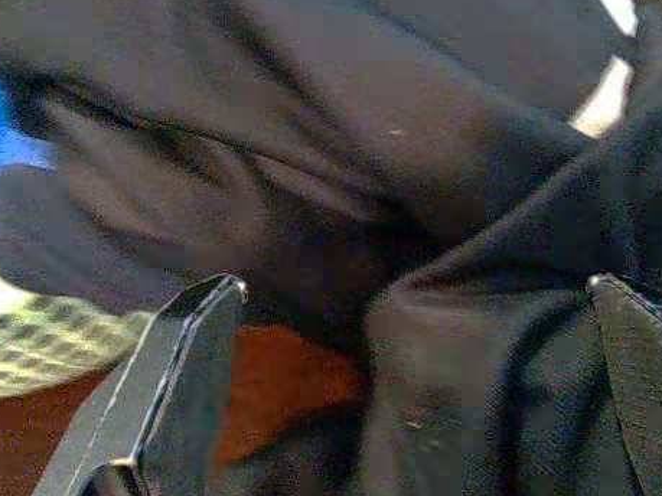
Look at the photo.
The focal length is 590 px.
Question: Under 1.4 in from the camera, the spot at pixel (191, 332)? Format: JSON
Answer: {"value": false}

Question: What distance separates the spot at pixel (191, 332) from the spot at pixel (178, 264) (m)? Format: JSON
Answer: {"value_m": 0.070}

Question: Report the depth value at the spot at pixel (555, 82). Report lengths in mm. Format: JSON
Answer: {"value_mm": 122}

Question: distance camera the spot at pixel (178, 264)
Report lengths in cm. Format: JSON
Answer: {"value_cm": 15.3}

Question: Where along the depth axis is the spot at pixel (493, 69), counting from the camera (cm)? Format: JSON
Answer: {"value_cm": 12.1}

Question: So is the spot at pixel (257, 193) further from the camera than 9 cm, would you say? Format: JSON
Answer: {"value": true}

